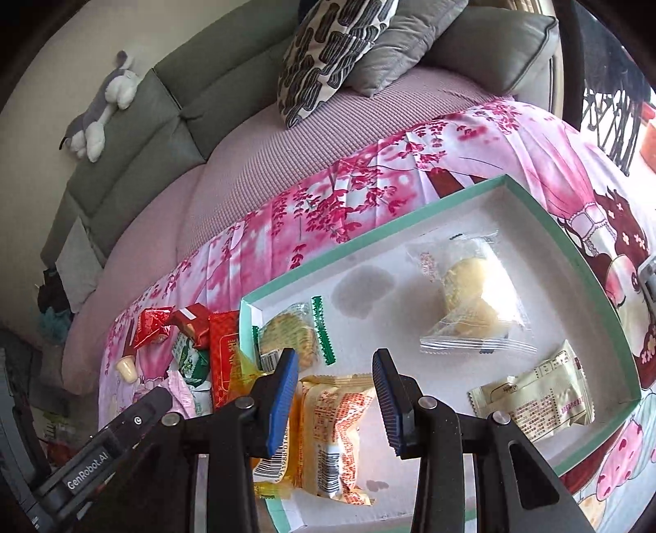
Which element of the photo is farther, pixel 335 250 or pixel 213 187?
pixel 213 187

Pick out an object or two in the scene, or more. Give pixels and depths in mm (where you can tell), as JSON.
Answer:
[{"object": "beige packet", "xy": [533, 397], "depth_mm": 110}, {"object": "orange packet", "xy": [331, 419], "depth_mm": 141}, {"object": "tray", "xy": [389, 320], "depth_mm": 198}, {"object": "yellow packet", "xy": [270, 470], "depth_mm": 124}, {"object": "clear pastry bag", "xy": [472, 294]}, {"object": "round cookie packet", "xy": [286, 336], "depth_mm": 206}]

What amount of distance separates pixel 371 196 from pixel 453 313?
0.578 ft

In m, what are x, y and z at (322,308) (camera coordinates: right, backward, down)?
(-0.009, -0.229, 0.017)

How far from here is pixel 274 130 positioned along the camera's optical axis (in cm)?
44.6

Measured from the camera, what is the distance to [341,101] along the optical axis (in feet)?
1.27

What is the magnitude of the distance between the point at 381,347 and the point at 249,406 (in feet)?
0.44

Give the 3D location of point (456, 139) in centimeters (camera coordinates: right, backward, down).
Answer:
(16.0, -25.5, -19.3)

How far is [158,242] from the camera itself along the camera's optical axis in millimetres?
534

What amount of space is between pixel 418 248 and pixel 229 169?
455mm

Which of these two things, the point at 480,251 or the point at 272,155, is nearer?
the point at 480,251

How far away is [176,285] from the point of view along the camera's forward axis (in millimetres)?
368

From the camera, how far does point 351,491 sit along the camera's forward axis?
12.3 centimetres

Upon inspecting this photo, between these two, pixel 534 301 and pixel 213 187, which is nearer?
pixel 534 301

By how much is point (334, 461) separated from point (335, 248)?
0.17 meters

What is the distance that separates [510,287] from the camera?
13.1cm

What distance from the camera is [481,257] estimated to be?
0.14 m

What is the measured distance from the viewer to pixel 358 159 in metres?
0.31
